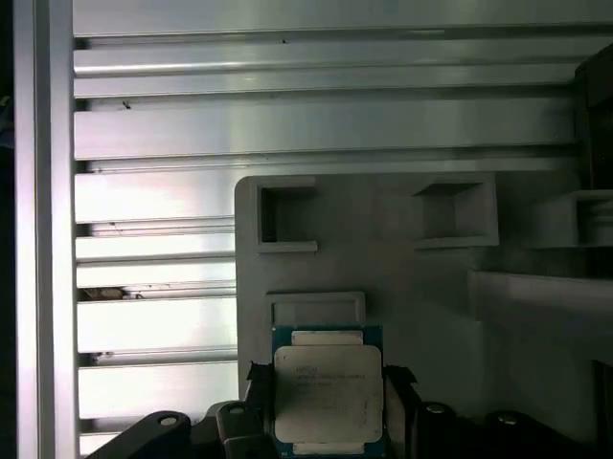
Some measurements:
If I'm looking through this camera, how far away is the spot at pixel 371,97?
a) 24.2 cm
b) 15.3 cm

a

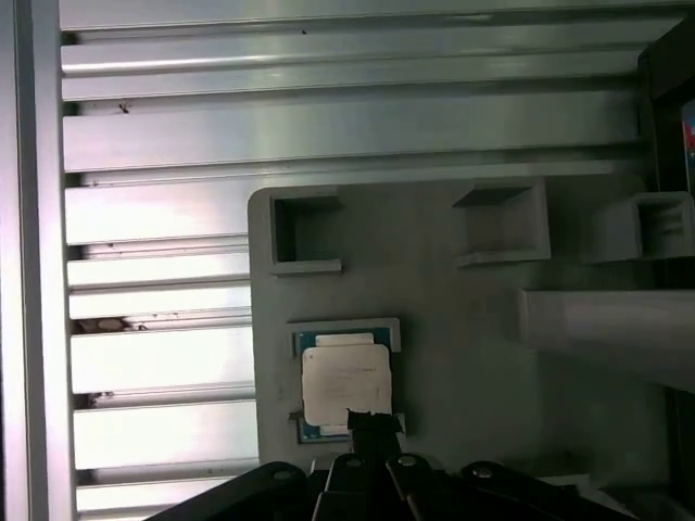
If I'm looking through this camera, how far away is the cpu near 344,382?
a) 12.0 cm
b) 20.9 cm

b

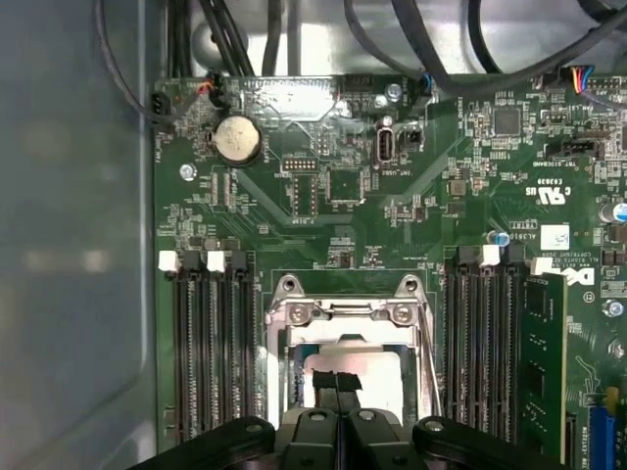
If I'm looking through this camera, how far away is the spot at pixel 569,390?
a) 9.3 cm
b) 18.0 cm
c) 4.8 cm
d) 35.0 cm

b

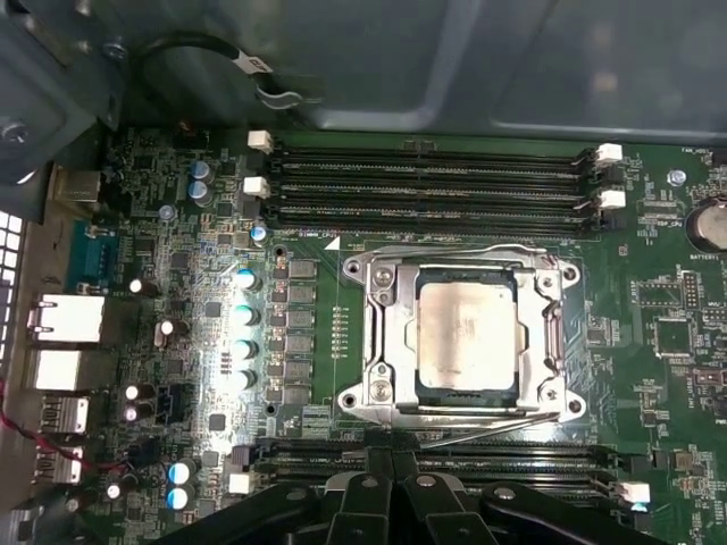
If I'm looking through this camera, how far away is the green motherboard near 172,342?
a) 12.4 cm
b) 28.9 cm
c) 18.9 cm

c

